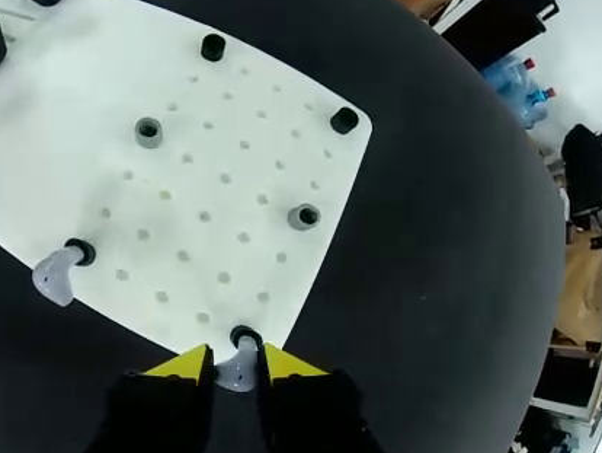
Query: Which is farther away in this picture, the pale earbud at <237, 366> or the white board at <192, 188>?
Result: the white board
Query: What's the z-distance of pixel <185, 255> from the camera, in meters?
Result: 0.124 meters
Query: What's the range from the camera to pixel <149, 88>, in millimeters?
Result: 127 millimeters
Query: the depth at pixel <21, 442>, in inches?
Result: 3.0 inches
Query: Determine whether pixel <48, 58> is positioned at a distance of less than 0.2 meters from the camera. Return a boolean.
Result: true
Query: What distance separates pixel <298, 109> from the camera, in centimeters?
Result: 15.7 centimeters
